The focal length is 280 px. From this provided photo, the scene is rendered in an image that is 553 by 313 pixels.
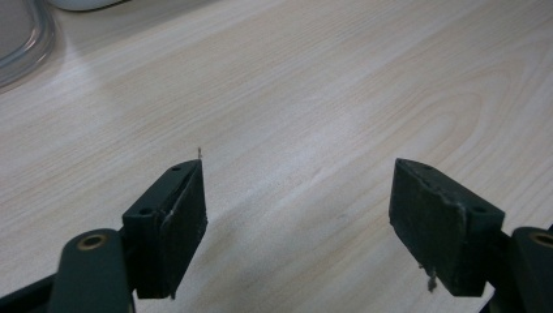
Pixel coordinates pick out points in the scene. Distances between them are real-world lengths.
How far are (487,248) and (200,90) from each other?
0.452 feet

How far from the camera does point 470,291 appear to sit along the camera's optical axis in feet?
0.22

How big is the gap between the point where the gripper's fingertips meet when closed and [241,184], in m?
0.03

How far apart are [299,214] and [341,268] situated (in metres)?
0.03

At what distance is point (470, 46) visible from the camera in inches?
7.04

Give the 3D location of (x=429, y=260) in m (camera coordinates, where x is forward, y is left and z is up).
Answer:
(0.076, -0.041, -0.028)

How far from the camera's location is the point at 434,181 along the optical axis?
3.00 inches

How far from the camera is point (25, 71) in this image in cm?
15.2

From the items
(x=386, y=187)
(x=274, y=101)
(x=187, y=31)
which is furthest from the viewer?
(x=187, y=31)

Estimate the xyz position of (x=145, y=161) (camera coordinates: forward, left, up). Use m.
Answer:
(0.132, 0.061, -0.002)

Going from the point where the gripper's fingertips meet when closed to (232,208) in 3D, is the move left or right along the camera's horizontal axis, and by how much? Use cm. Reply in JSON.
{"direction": "left", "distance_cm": 2.9}

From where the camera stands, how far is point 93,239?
2.53 inches

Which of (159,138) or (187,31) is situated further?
(187,31)

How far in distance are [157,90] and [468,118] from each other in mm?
168

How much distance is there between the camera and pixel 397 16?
7.45 inches

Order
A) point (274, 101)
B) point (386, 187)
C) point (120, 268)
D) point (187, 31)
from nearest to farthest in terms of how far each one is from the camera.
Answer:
1. point (120, 268)
2. point (386, 187)
3. point (274, 101)
4. point (187, 31)

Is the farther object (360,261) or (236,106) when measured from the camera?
(236,106)

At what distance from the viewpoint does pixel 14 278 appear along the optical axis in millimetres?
107

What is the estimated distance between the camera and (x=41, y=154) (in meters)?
0.13

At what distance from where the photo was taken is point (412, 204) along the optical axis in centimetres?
8.2

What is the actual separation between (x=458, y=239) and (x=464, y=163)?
0.294ft

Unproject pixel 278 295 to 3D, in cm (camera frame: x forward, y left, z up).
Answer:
(10.8, -0.1, -5.3)

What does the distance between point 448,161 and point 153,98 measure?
0.15m

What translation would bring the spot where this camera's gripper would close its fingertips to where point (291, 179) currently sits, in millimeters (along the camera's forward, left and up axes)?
(17, 3, -3)

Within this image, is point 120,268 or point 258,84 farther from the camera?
point 258,84

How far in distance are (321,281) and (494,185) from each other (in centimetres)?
9.5

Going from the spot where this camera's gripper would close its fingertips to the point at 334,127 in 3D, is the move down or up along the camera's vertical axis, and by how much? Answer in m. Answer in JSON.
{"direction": "up", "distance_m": 0.023}
